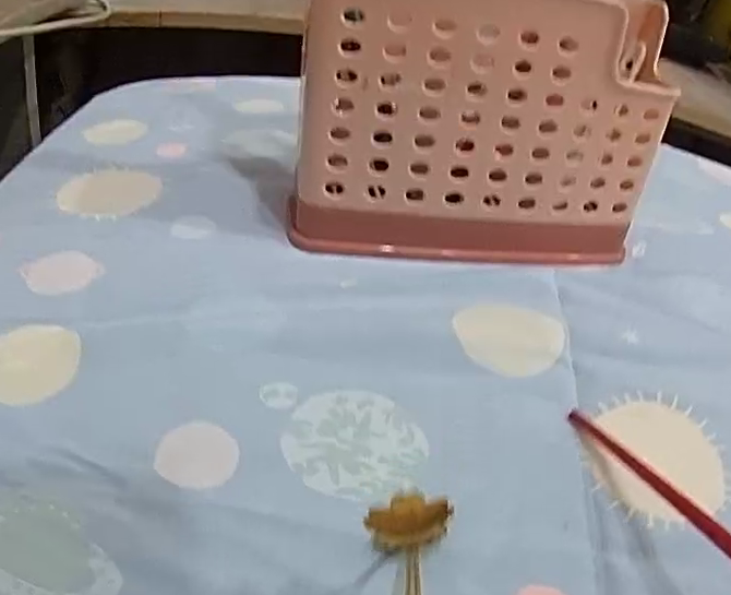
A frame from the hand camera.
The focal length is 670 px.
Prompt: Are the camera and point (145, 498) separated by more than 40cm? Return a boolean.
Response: false

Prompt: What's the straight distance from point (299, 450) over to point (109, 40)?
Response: approximately 63.5cm

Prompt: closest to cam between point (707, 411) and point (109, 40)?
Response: point (707, 411)

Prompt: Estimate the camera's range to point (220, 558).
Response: approximately 19.2cm

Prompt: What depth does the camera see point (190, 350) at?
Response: approximately 26.6cm

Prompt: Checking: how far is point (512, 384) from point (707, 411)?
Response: approximately 9.3cm

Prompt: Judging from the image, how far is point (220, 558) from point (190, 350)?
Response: approximately 9.8cm

